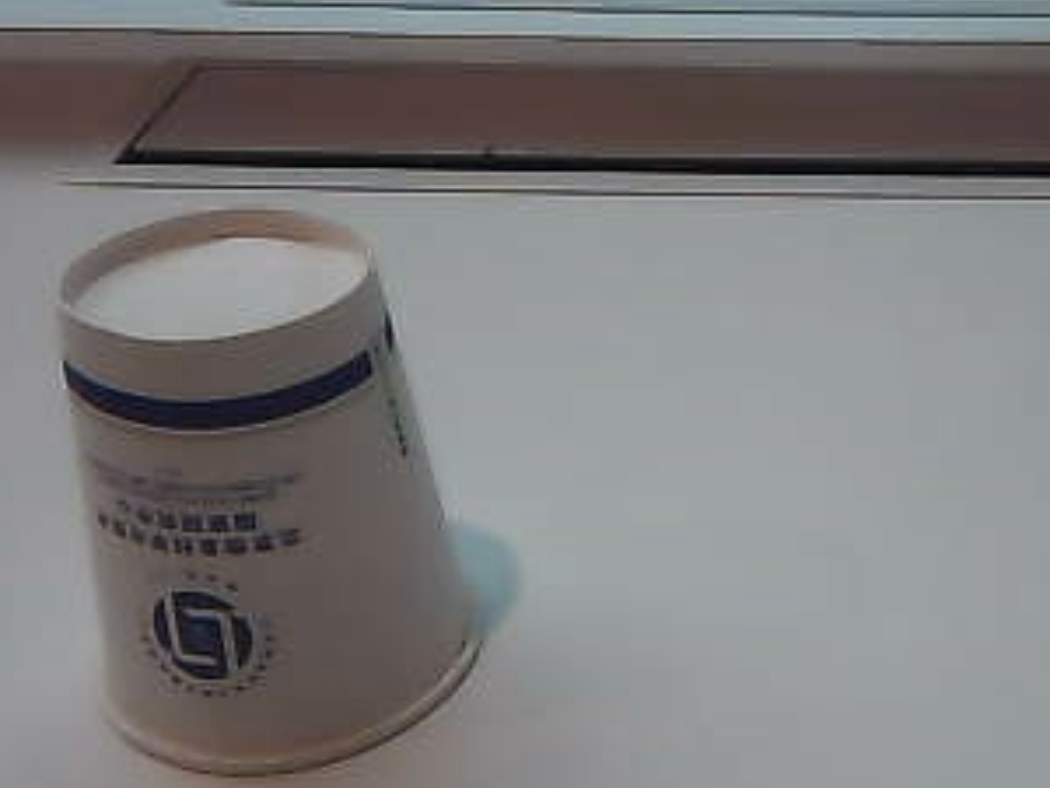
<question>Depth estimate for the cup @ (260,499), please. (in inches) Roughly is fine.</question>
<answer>11 in.</answer>
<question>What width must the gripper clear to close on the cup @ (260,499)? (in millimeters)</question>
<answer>62 mm.</answer>
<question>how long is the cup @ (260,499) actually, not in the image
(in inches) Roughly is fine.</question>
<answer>4 in.</answer>
